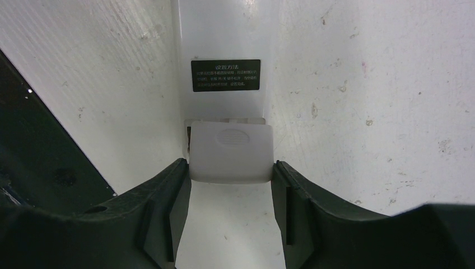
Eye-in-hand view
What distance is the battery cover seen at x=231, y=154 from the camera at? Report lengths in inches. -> Around 5.4 in.
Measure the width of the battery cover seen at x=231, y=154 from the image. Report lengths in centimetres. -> My estimate is 4.8 cm.
